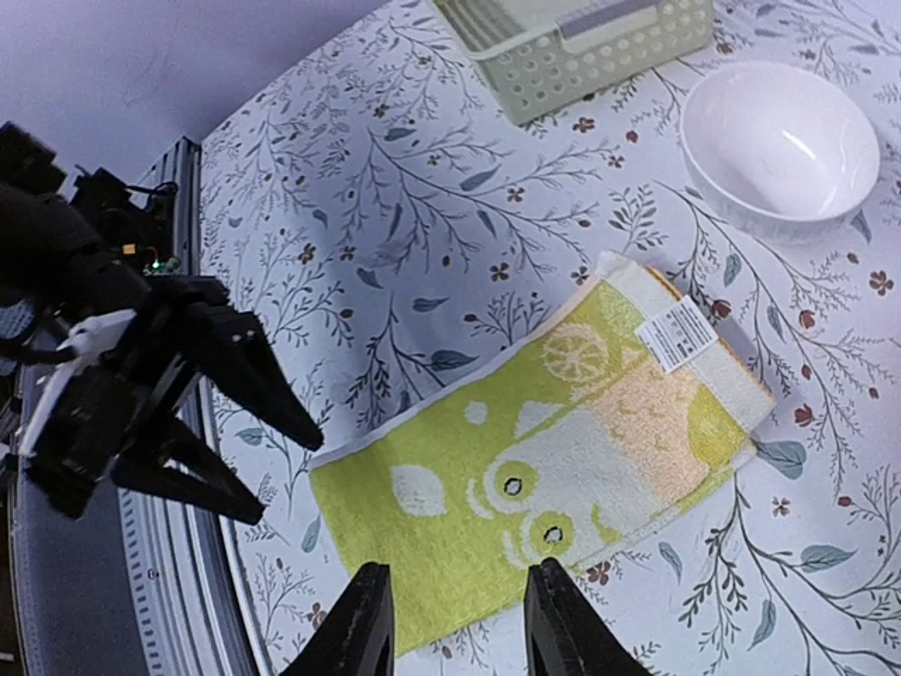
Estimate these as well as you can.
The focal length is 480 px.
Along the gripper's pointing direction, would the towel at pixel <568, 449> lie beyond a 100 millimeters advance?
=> Yes.
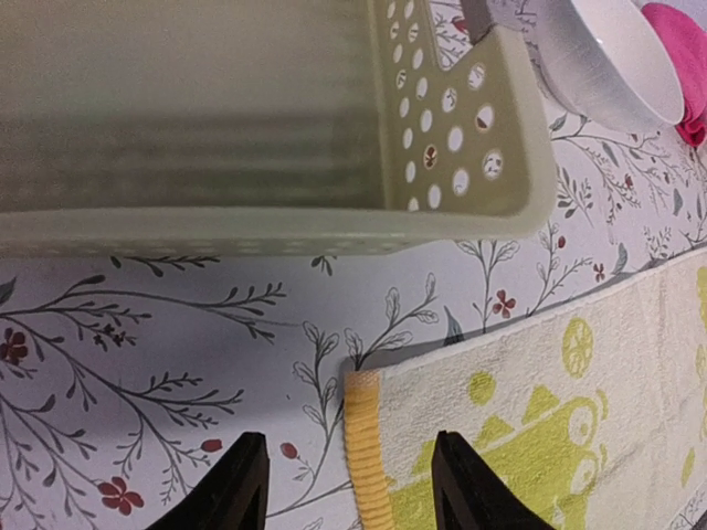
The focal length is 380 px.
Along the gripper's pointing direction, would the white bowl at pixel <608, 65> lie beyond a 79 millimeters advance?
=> Yes.
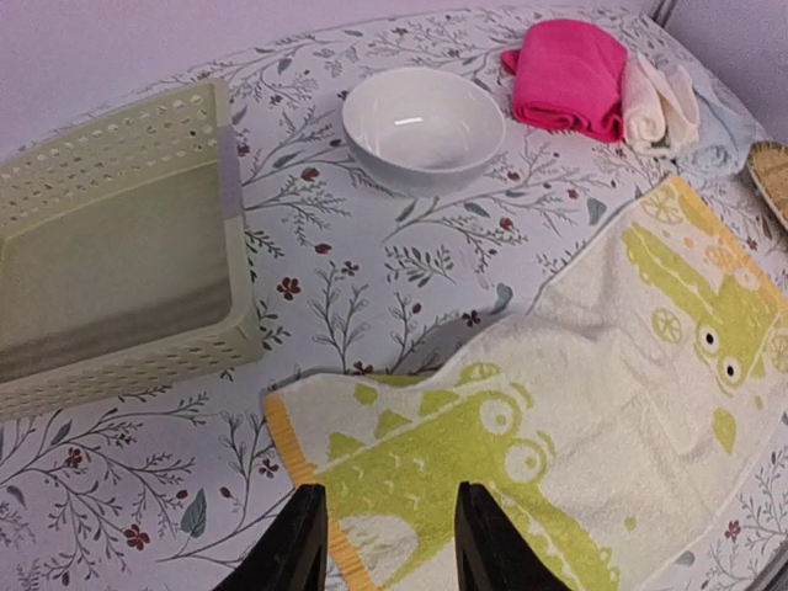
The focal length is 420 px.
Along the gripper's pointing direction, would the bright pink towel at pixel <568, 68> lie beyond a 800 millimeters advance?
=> No.
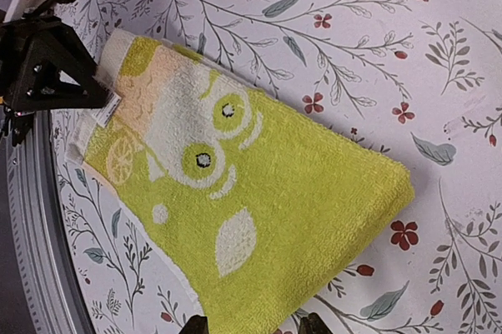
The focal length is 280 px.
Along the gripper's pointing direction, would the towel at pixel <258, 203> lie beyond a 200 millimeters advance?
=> No.
